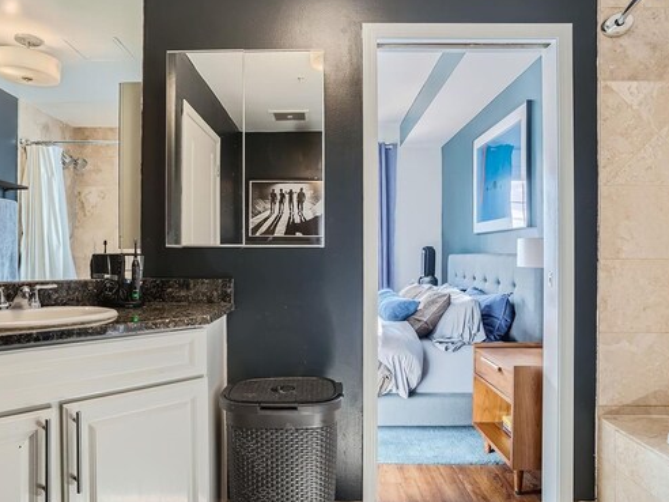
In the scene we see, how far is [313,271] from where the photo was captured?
1961mm

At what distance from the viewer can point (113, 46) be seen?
1.91 meters

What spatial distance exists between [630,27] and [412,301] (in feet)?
6.57

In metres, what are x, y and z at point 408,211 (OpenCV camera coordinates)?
(0.94, -0.50, 5.76)

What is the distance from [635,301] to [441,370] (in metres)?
1.21

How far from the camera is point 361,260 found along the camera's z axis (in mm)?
1957

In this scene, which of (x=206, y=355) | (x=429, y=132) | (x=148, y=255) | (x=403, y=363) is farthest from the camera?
(x=429, y=132)

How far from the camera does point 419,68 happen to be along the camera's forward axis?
380 centimetres

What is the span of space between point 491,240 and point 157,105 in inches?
114

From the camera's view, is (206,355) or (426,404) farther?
(426,404)

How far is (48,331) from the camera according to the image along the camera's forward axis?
4.06 feet

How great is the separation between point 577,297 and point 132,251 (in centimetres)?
194

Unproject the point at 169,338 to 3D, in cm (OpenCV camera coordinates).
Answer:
(-55, 29, 146)

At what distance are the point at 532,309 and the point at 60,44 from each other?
9.20ft

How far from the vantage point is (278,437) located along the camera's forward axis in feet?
5.06

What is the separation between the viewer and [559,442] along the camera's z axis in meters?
1.97

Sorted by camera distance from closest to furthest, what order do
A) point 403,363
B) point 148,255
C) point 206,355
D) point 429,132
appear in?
point 206,355 → point 148,255 → point 403,363 → point 429,132

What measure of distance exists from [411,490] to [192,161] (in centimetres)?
189

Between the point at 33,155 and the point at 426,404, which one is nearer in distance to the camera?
the point at 33,155

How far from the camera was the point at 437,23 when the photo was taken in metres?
1.95

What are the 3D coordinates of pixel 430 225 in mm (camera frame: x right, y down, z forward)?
(1211, -327, 5730)

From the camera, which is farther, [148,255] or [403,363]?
[403,363]

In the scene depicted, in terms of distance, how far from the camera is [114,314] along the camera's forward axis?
4.89 feet
